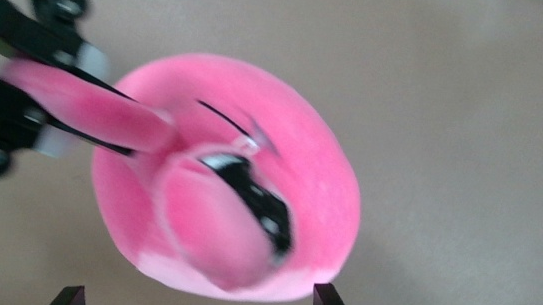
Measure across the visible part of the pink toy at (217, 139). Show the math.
Physical size ~ 13.3 cm
Endpoints: (103, 216), (293, 90)
Apparent size = sqrt((293 - 103)**2 + (216 - 90)**2) = 228 px
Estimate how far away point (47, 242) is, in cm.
65.1
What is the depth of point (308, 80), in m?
0.577
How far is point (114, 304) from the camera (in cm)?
61.6
